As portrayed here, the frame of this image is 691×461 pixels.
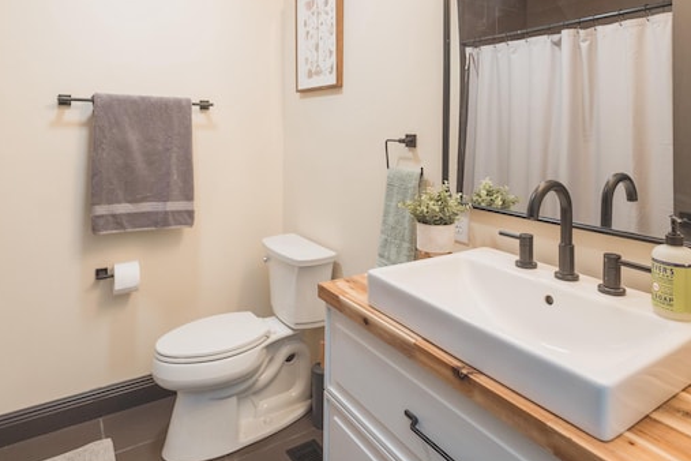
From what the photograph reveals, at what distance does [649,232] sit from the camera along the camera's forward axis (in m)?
0.93

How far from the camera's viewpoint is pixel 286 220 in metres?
2.43

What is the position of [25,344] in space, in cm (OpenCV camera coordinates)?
(-135, 48, 194)

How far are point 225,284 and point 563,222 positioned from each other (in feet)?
5.89

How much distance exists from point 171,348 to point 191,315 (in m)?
0.56

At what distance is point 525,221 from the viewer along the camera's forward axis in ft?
3.97

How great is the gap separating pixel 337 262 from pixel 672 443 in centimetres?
153

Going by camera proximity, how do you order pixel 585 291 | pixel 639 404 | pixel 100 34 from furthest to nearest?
pixel 100 34 > pixel 585 291 > pixel 639 404

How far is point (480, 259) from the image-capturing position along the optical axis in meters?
1.17

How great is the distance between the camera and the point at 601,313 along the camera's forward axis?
87cm

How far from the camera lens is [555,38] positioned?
110 cm

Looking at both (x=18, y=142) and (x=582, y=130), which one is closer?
(x=582, y=130)

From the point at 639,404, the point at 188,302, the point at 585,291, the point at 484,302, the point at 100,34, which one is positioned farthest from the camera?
the point at 188,302

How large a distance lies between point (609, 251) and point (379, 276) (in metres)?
0.55

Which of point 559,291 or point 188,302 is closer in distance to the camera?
point 559,291

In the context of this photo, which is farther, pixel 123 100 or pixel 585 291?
pixel 123 100

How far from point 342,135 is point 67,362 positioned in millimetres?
1584

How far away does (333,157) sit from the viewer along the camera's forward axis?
200 cm

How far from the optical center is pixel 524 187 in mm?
1210

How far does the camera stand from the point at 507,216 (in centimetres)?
126

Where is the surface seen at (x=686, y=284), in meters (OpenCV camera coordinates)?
(0.60, 0.09, 0.75)

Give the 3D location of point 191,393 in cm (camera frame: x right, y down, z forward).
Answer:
(-60, 64, 178)

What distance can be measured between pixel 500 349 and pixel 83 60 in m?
2.03
